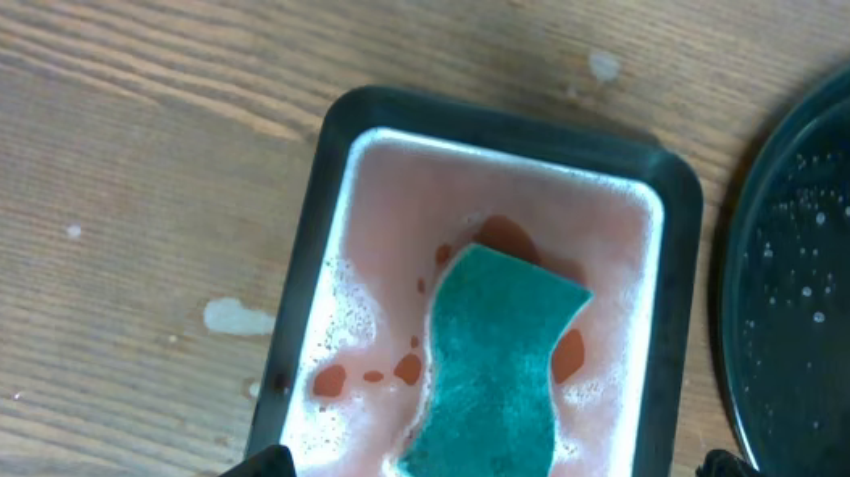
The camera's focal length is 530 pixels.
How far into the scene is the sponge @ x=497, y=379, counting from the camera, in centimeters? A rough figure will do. 24 cm
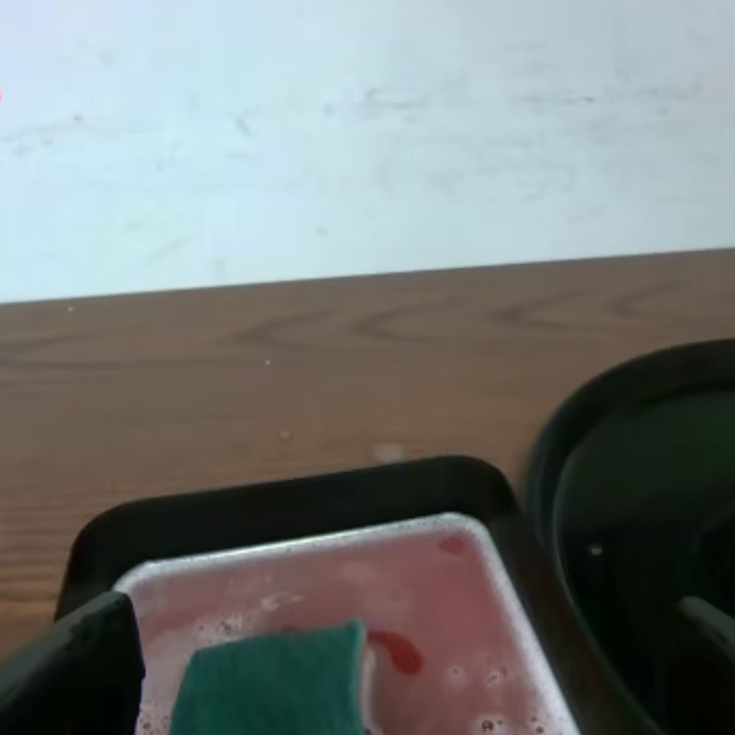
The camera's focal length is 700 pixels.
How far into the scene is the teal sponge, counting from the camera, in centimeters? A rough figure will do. 23 cm
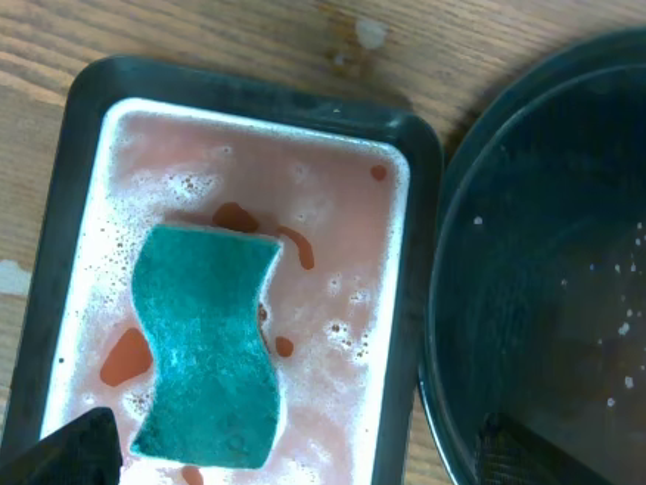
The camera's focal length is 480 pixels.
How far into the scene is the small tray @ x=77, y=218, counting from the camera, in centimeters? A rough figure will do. 25 cm
